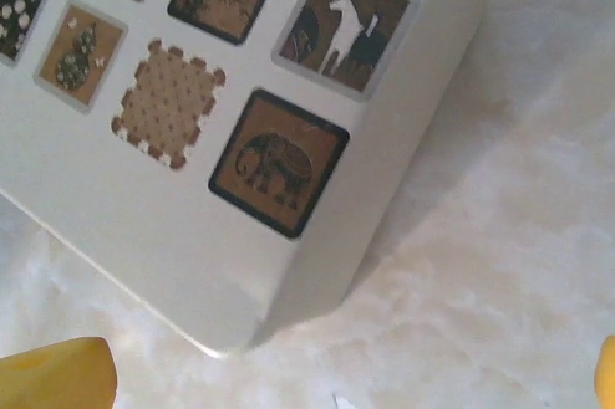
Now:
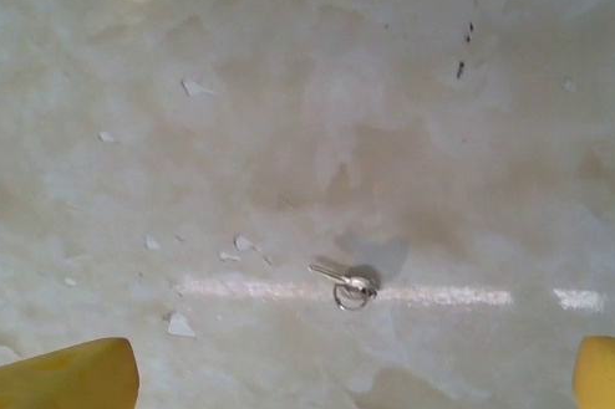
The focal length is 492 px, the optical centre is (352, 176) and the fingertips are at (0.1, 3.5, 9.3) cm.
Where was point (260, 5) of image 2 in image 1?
[425, 349]
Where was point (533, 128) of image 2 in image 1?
out of view
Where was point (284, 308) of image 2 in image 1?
out of view
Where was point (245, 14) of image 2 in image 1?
[409, 352]
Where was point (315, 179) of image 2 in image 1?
out of view
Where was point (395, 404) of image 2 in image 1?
out of view
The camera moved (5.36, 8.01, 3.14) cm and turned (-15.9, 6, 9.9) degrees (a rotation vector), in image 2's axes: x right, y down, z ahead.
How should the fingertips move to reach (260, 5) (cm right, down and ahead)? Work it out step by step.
In image 1: (425, 349)
Lens distortion: small
With the camera's turn undone = (425, 349) rotated by (15.9, -6, -9.9) degrees = (386, 196)
Shift in y = 196 − 5 = 191 px
Pixels from centre = 196 − 176 = 20 px
Depth = (focal length × move down − pixels from centre × move ahead) / shift = (492 × 8.01 − 20 × 3.14) / 191 = (3940.92 − 62.8) / 191 = 3878.12 / 191 = 20.3 cm
Right of the camera = (x − centre x) × depth / focal length = (260 − 352) × 20.3 / 492 = -3.8 cm
Down from the camera = (y − centre y) × depth / focal length = (5 − 176) × 20.3 / 492 = -7.1 cm
From the fingertips = (right, down, depth) − fingertips = (-3.8, -7.1, 20.3) − (0.1, 3.5, 9.3) = (-3.9, -10.6, 11.0) cm
Would closing now pinch that exact spot? no
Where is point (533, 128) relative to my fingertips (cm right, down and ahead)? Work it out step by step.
In image 1: out of view, so can't triangulate
Depth ≈ 18.6 cm
Right of the camera = (x − centre x) × depth / focal length = (533 − 352) × 18.6 / 492 = 6.8 cm
Down from the camera = (y − centre y) × depth / focal length = (128 − 176) × 18.6 / 492 = -1.8 cm
From the fingertips = (right, down, depth) − fingertips = (6.8, -1.8, 18.6) − (0.1, 3.5, 9.3) = (6.7, -5.3, 9.3) cm
Would closing now pinch that exact spot? no
